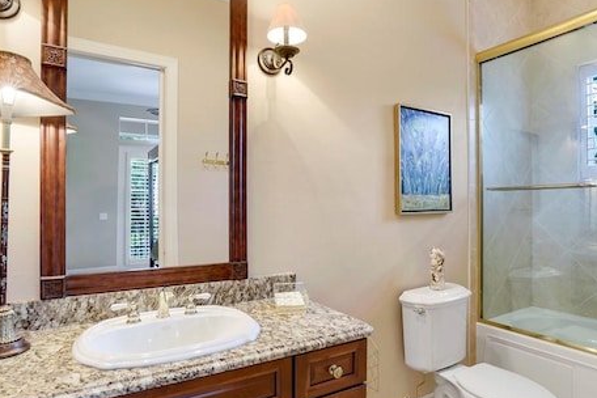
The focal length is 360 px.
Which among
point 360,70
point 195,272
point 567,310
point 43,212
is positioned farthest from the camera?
point 567,310

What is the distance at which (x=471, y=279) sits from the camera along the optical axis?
244cm

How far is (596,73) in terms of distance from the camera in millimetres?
2276

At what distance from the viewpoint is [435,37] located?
231cm

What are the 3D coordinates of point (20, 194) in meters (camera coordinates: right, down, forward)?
(-0.93, -0.01, 1.24)

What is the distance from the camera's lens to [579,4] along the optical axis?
2.70 meters

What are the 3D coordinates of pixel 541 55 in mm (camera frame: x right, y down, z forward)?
(1622, -950, 2392)

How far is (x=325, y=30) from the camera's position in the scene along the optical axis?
1874mm

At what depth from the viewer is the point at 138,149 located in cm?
143

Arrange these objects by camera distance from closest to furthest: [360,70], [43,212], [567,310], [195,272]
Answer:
[43,212] < [195,272] < [360,70] < [567,310]

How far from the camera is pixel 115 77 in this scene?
4.62 feet

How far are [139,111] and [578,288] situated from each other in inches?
113

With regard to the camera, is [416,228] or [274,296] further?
[416,228]

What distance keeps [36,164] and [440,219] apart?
2093mm

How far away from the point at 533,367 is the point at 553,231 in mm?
965

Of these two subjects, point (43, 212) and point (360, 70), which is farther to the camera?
point (360, 70)

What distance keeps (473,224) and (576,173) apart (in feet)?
2.54

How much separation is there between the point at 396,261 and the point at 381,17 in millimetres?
1397

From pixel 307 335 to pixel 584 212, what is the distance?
88.8 inches

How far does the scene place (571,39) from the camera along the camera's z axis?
87.2 inches

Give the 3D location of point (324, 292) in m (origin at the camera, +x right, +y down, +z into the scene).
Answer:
(0.13, 0.48, 1.82)

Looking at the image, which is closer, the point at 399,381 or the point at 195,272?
the point at 195,272

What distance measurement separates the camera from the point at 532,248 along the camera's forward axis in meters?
2.65
